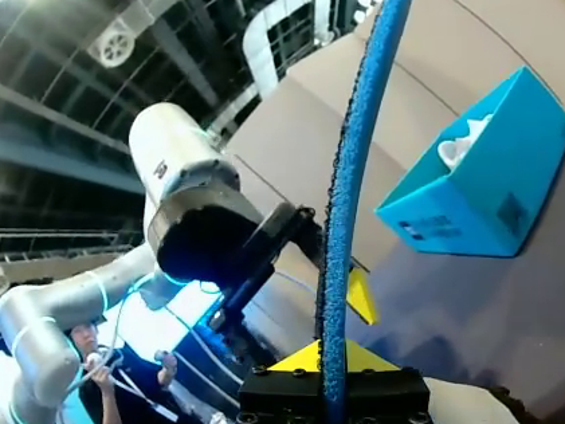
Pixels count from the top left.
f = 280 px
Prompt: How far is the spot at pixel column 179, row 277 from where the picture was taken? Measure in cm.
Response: About 20.3 cm.

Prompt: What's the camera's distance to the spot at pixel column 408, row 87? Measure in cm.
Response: About 186.2 cm.

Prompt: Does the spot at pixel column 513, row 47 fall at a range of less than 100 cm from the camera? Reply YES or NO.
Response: NO.

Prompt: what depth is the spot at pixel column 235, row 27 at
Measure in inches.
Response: About 160.2 in.

